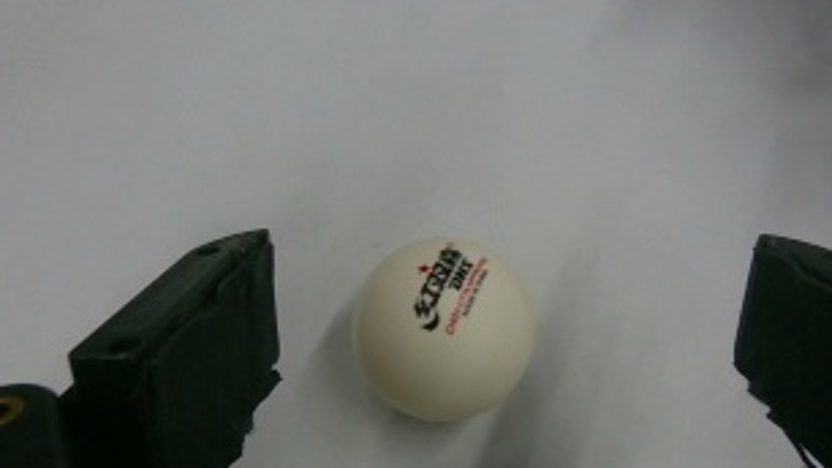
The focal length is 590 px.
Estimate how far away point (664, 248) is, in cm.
17.1
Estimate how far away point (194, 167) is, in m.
0.170
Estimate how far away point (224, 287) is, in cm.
8.1
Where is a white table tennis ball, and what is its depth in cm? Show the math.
Pixel: (444, 308)
Edges: (354, 330), (534, 330)
Apparent size = 534 - 354 = 180 px
Real size ≈ 3.8 cm
Distance = focal length * real size / apparent size = 590 * 3.8 / 180 = 12.5 cm
